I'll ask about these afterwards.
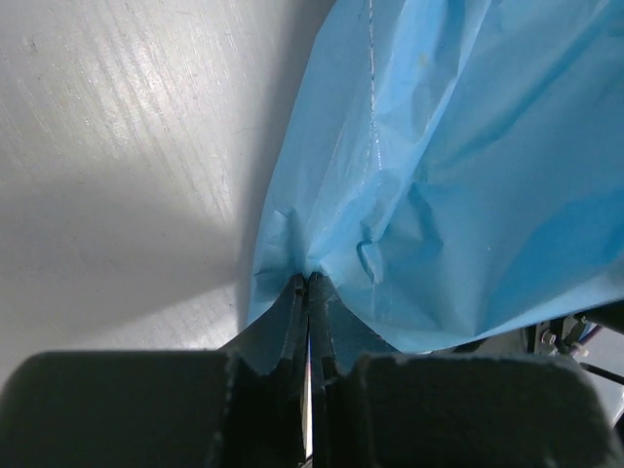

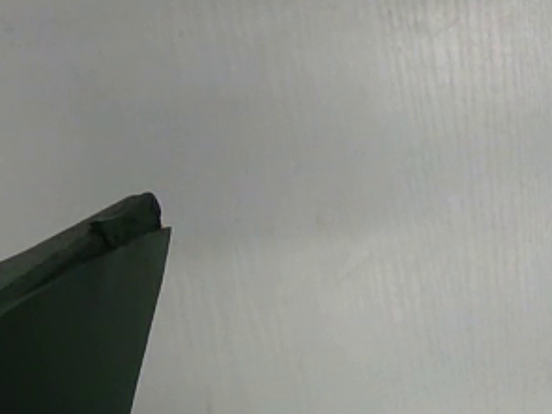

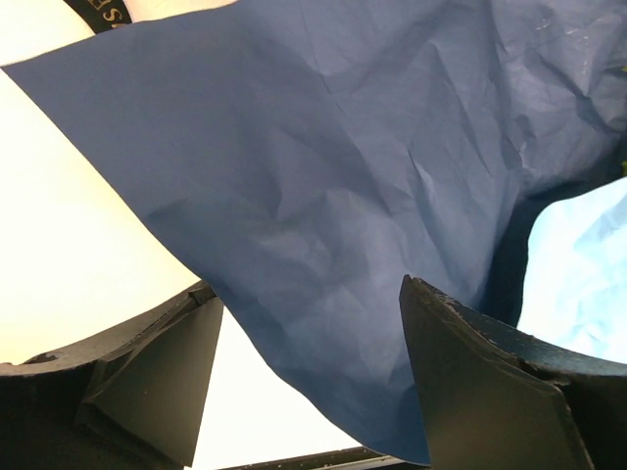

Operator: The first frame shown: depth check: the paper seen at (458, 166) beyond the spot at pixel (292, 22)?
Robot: yes
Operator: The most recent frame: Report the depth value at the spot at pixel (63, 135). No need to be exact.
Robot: The camera is 0.23 meters from the spot at pixel (63, 135).
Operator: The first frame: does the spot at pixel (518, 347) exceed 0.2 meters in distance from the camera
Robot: yes
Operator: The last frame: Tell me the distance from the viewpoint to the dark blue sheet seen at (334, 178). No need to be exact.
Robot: Close to 0.24 meters.
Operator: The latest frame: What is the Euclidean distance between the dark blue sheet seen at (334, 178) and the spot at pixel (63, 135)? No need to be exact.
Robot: I'd say 0.17 meters.
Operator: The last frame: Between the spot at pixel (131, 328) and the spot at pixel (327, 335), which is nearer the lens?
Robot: the spot at pixel (131, 328)
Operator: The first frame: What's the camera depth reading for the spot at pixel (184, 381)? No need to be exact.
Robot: Estimated at 0.03 meters.
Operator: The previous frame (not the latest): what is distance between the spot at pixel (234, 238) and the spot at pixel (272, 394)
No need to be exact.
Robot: About 0.08 meters apart.
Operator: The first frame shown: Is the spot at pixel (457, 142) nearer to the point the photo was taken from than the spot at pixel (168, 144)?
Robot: no
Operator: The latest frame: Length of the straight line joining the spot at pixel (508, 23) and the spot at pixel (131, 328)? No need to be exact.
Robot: ~0.26 meters
